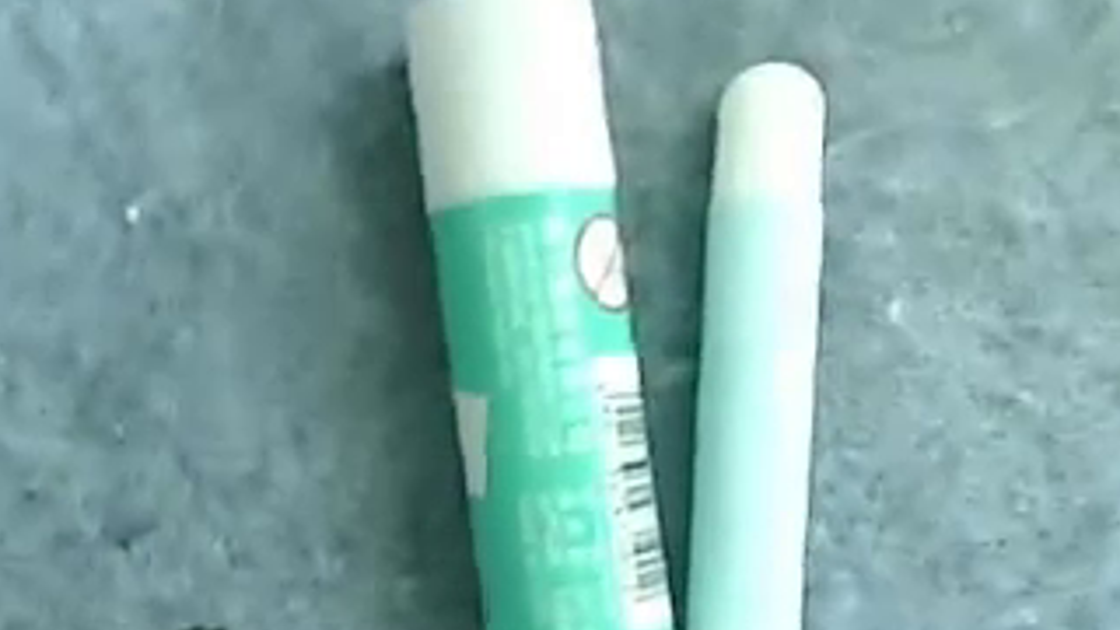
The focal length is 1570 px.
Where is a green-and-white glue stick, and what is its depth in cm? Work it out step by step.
Pixel: (502, 50)
Endpoints: (457, 408), (640, 381)
Size in the image = sqrt((640 - 457)^2 + (408 - 381)^2) = 185 px
True size: about 1.9 cm
Depth = focal length * true size / size in the image = 1570 * 1.9 / 185 = 16.1 cm
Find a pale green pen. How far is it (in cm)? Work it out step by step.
Pixel: (768, 190)
Endpoints: (693, 477), (805, 482)
Size in the image = sqrt((805 - 693)^2 + (482 - 477)^2) = 112 px
True size: about 1.2 cm
Depth = focal length * true size / size in the image = 1570 * 1.2 / 112 = 16.8 cm
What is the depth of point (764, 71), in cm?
16.8
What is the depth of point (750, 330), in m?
0.17
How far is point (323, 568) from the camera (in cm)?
17.4
